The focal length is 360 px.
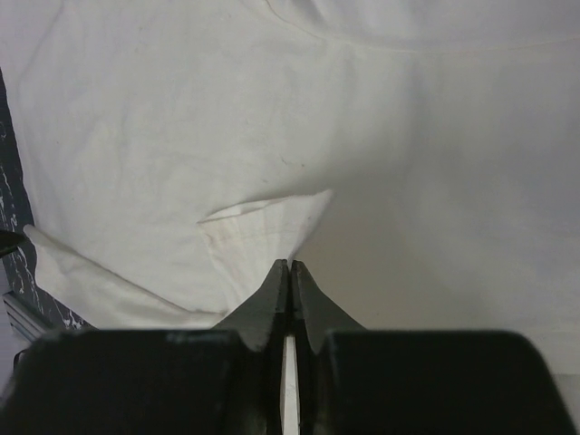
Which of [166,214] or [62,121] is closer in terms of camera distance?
[166,214]

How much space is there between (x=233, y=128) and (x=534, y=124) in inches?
6.99

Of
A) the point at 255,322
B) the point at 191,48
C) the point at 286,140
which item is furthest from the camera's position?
the point at 191,48

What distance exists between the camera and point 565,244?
16.1 cm

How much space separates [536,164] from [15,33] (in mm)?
498

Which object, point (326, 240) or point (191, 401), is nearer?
point (191, 401)

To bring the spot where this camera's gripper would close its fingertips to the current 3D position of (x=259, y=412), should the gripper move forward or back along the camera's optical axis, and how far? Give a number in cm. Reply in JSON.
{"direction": "back", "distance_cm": 9.2}

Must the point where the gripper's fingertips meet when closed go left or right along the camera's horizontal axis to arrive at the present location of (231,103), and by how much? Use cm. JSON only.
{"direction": "left", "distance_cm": 4.1}

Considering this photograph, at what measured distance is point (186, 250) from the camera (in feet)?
1.05

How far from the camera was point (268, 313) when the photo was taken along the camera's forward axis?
0.294ft

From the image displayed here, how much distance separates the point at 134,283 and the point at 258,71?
280mm

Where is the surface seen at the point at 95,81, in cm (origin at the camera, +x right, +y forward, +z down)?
(-18.3, 32.4, -12.9)

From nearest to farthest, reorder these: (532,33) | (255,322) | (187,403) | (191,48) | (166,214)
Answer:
(187,403), (255,322), (532,33), (191,48), (166,214)

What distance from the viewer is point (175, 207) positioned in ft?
1.02

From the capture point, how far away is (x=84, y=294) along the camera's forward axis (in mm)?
452

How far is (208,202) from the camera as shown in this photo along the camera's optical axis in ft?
0.94

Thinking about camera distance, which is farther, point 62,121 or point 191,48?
point 62,121

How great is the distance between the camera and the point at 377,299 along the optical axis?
8.86 inches

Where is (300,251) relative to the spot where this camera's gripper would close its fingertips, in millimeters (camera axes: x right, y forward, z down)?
(6, 99, 2)

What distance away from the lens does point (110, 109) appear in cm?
32.4

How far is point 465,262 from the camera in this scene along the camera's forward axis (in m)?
0.19

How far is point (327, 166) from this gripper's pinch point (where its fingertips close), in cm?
8.9

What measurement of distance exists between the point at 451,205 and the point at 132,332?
0.590ft

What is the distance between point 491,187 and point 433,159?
0.03 meters

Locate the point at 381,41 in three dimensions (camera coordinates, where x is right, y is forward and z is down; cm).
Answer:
(4.5, 18.0, -9.2)

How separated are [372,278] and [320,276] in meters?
0.04

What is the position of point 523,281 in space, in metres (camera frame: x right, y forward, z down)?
(0.115, 0.175, 0.030)
